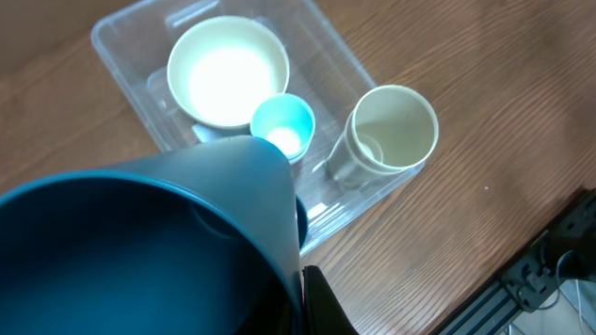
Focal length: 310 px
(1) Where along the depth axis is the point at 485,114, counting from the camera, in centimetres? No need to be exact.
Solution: 55 cm.
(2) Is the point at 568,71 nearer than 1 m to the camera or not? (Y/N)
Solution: Y.
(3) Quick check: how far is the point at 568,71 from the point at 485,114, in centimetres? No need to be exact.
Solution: 21 cm.
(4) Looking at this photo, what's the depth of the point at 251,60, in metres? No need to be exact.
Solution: 0.49 m.
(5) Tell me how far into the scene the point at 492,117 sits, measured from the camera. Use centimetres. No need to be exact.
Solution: 55 cm.
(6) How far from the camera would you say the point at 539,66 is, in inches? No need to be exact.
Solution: 23 in.
